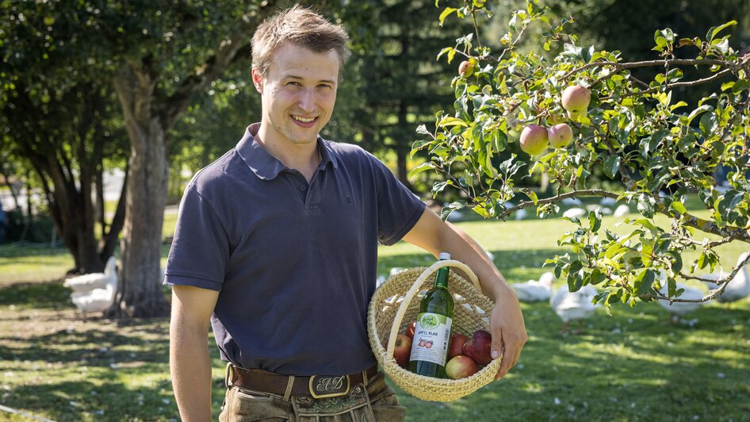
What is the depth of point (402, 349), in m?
2.574
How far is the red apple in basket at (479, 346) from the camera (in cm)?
250.6
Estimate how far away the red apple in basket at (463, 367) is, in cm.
245.5
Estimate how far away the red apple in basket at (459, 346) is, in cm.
262.5
